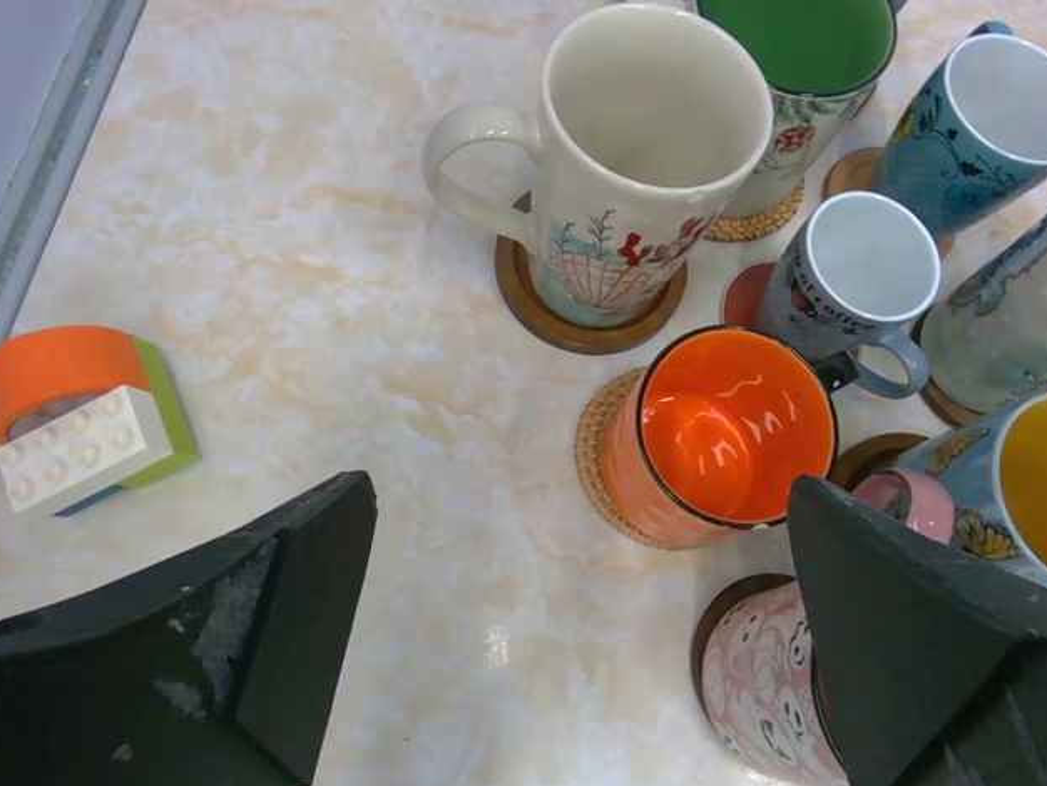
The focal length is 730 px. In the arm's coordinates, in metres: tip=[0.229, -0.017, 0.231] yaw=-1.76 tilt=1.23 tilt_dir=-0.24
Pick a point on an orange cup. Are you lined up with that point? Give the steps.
Orange cup: pixel (726, 427)
Going straight down, the gripper lands at: (505, 597)
Gap right in the image ≈ 0.111 m
Gap up in the image ≈ 0.086 m
Image right, in the arm's axes = (cos(yaw), sin(yaw)) = (cos(-1.76), sin(-1.76)) = (-0.188, -0.982)
Image up, in the arm's axes = (-sin(yaw), cos(yaw)) = (0.982, -0.188)
Move = gap right · image right + gap up · image up = 0.111 · (-0.188, -0.982) + 0.086 · (0.982, -0.188) = (0.064, -0.125) m
New position = tip + move = (0.229, -0.017) + (0.064, -0.125) = (0.293, -0.142) m
Length of the move = √(0.064² + (-0.125)²) = 0.140 m
Lined up (within 0.02 m)? 0.140 ≥ 0.02, so no
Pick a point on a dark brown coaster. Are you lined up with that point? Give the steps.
Dark brown coaster: pixel (532, 320)
Going straight down, the gripper lands at: (505, 597)
Gap right in the image ≈ 0.009 m
Gap up in the image ≈ 0.145 m
Image right, in the arm's axes = (cos(yaw), sin(yaw)) = (cos(-1.76), sin(-1.76)) = (-0.188, -0.982)
Image up, in the arm's axes = (-sin(yaw), cos(yaw)) = (0.982, -0.188)
Move = gap right · image right + gap up · image up = 0.009 · (-0.188, -0.982) + 0.145 · (0.982, -0.188) = (0.141, -0.036) m
New position = tip + move = (0.229, -0.017) + (0.141, -0.036) = (0.370, -0.053) m
Length of the move = √(0.141² + (-0.036)²) = 0.146 m
Lined up (within 0.02 m)? 0.146 ≥ 0.02, so no
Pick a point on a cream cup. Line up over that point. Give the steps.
Cream cup: pixel (633, 151)
Going straight down, the gripper lands at: (505, 597)
Gap right in the image ≈ 0.049 m
Gap up in the image ≈ 0.205 m
Image right, in the arm's axes = (cos(yaw), sin(yaw)) = (cos(-1.76), sin(-1.76)) = (-0.188, -0.982)
Image up, in the arm's axes = (-sin(yaw), cos(yaw)) = (0.982, -0.188)
Move = gap right · image right + gap up · image up = 0.049 · (-0.188, -0.982) + 0.205 · (0.982, -0.188) = (0.192, -0.087) m
New position = tip + move = (0.229, -0.017) + (0.192, -0.087) = (0.421, -0.104) m
Length of the move = √(0.192² + (-0.087)²) = 0.211 m
Lined up to begin with (within 0.02 m)? 0.211 ≥ 0.02, so no
